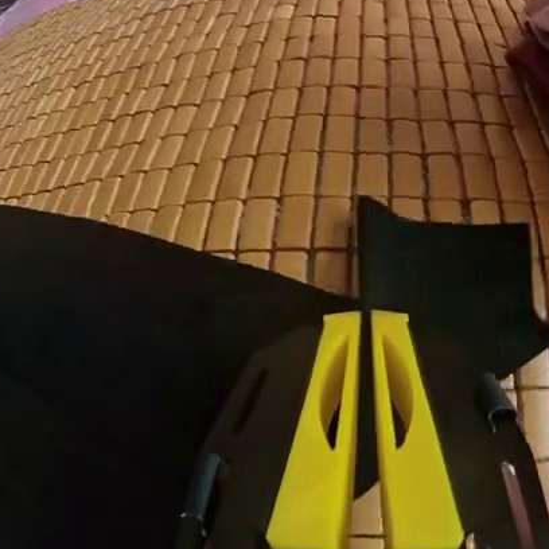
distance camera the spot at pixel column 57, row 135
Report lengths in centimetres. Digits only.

33.0

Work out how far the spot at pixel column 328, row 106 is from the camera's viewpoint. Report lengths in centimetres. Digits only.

25.0

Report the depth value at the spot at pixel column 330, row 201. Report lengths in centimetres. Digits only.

21.5

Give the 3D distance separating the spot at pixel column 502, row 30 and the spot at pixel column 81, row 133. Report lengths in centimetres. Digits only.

38.4

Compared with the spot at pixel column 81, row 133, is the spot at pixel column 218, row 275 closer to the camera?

Yep

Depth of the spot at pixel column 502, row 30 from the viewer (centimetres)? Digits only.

26.0

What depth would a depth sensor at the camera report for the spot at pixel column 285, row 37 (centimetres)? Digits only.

30.0

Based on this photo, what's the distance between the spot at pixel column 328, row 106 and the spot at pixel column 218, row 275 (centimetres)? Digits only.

14.1

